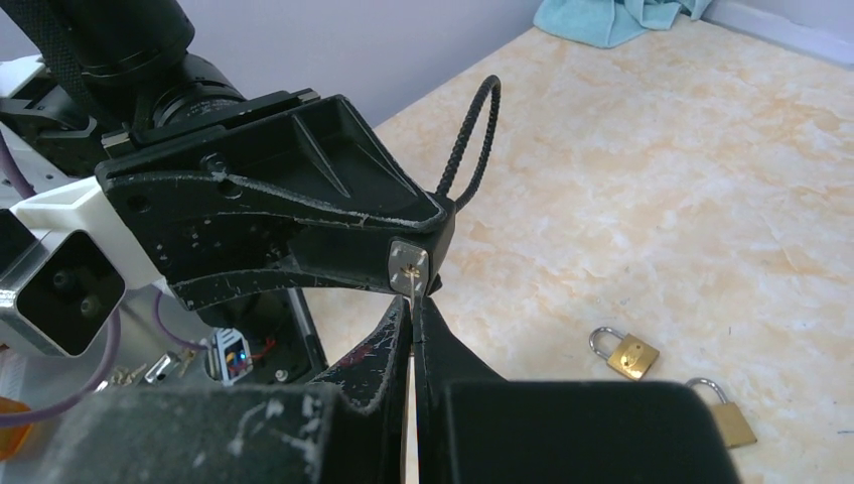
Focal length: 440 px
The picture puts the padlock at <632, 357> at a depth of 0.397 m.
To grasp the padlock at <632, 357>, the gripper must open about 0.035 m.
